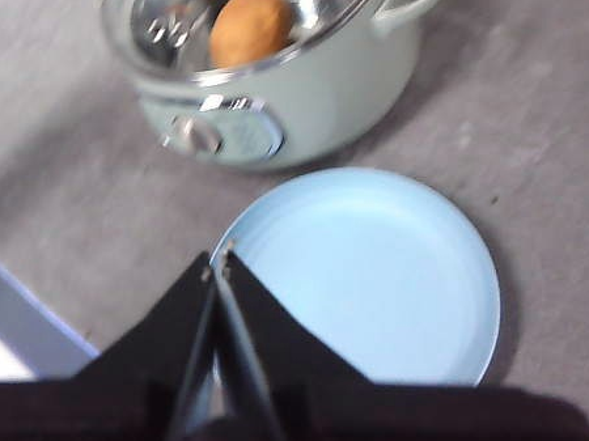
the orange-brown oval potato approach-axis distance ahead of gripper ... 35.8 cm.
the plate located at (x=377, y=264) L/R of the fingertips ... Right.
the orange-brown oval potato left or right of hand ... Right.
TCP to the plate along tool axis ... 24.9 cm.
